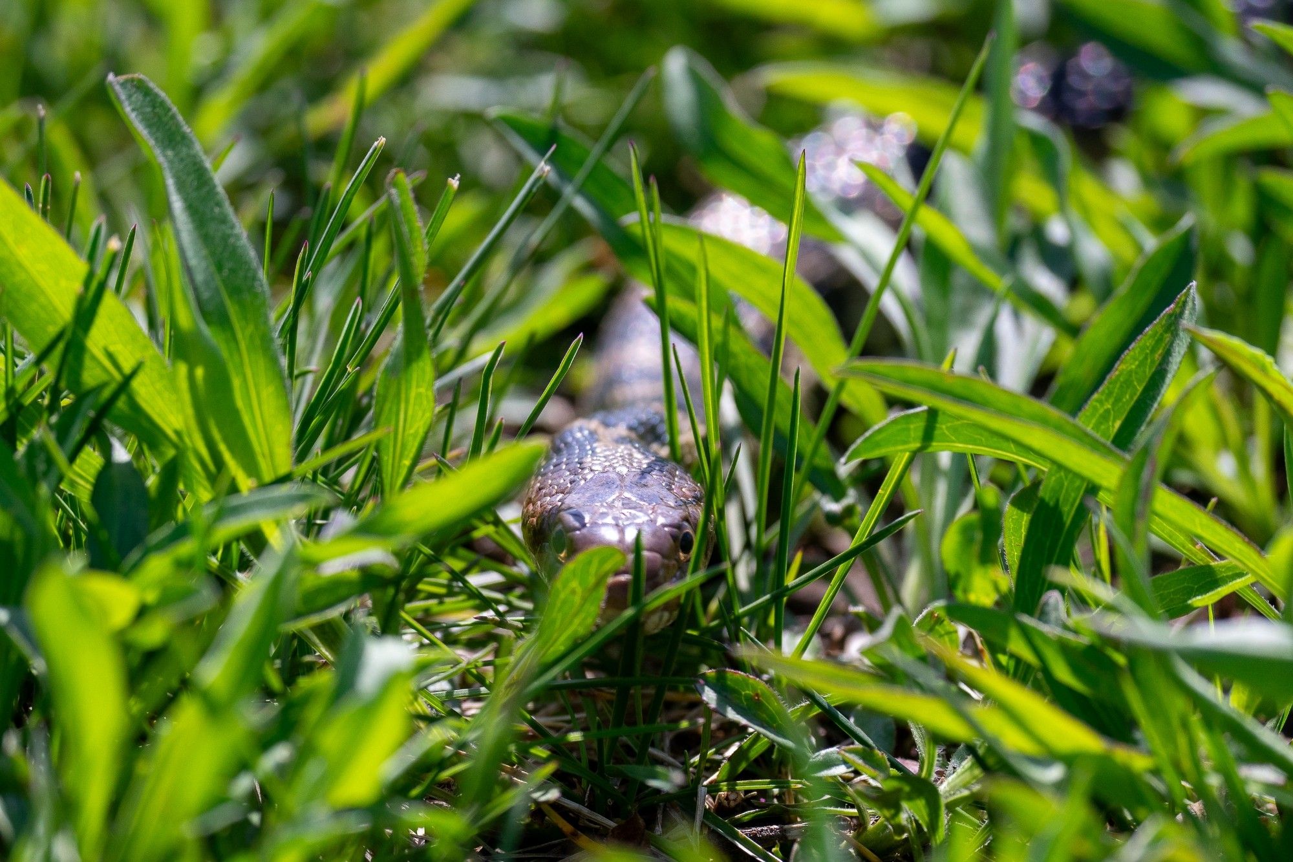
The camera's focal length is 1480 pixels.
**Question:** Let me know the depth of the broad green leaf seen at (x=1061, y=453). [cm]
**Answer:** 28.2 cm

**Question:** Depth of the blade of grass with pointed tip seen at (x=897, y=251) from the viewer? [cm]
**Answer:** 32.9 cm

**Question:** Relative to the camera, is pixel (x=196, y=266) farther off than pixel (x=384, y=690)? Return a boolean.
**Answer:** true

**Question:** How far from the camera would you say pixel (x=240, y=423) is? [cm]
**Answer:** 28.4 cm

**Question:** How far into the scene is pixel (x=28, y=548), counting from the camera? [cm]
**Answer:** 26.0 cm

